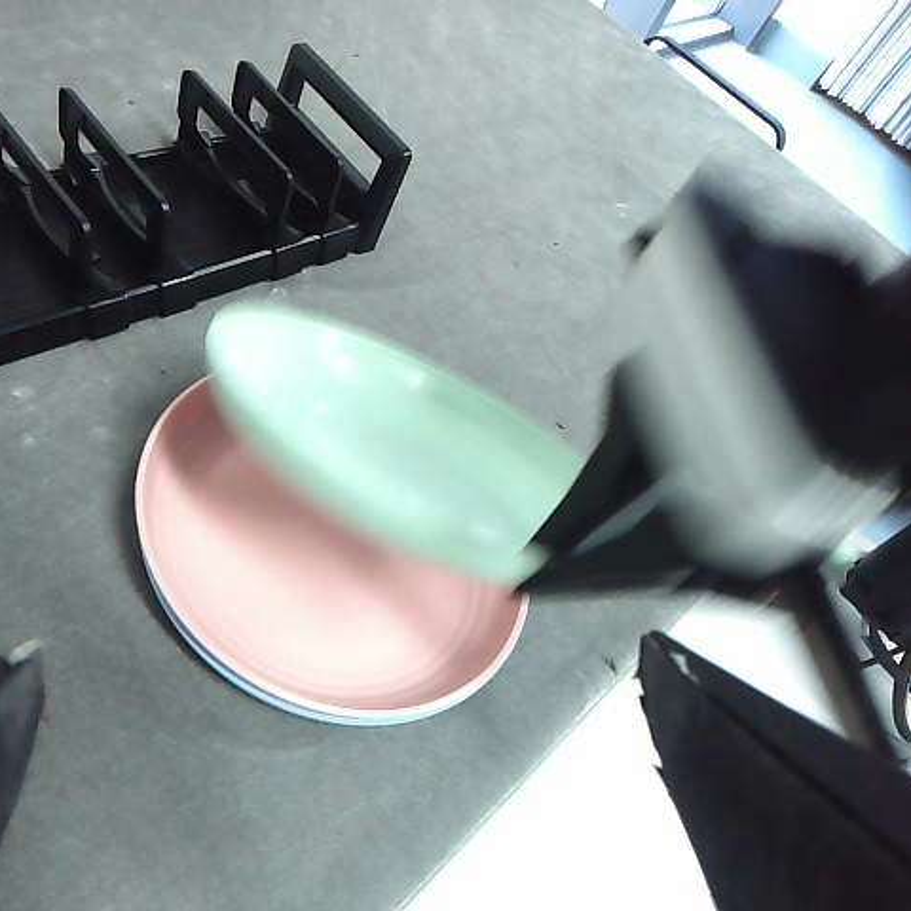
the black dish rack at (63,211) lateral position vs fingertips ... left 5.5in
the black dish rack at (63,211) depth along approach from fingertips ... 13.5in
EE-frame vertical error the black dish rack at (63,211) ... up 1.3in
